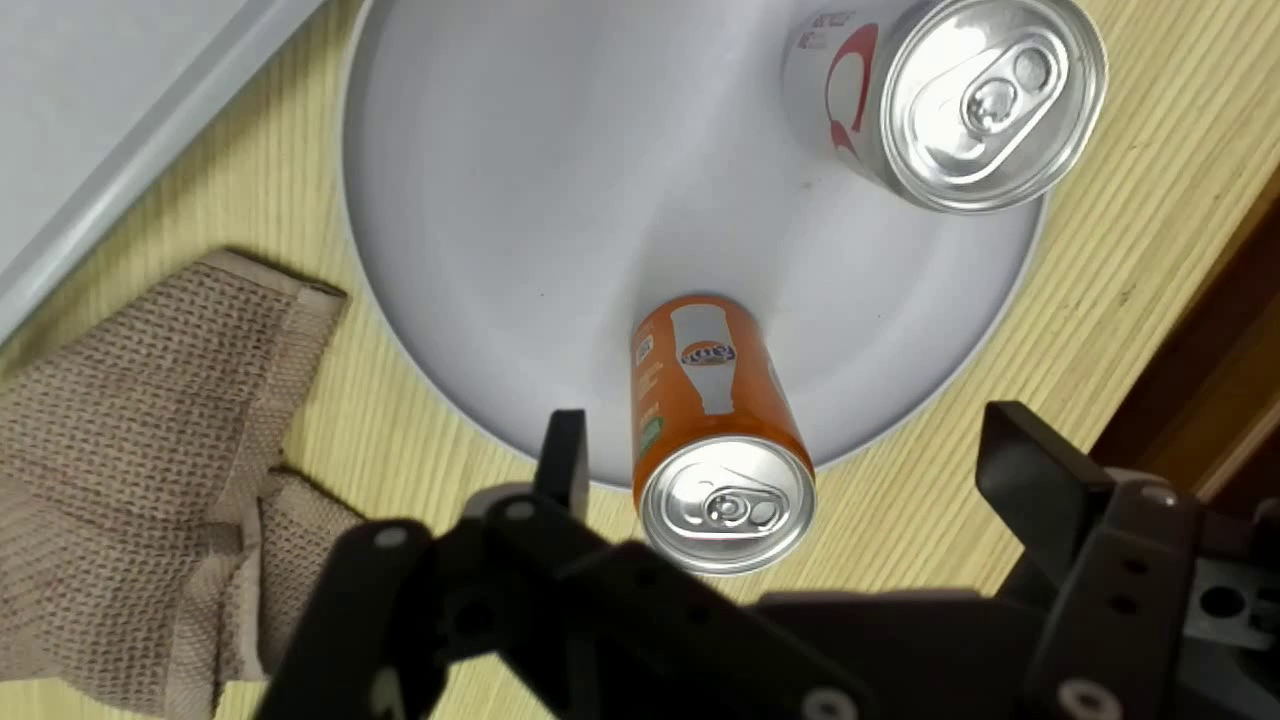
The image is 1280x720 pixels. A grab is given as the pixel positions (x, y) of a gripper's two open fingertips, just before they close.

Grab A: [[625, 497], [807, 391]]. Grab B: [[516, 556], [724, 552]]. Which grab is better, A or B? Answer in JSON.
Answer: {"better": "A", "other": "slips"}

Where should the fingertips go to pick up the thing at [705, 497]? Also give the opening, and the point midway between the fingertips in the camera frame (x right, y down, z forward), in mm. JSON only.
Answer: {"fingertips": [[603, 474], [824, 414]], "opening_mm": 78, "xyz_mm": [22, 32, 248]}

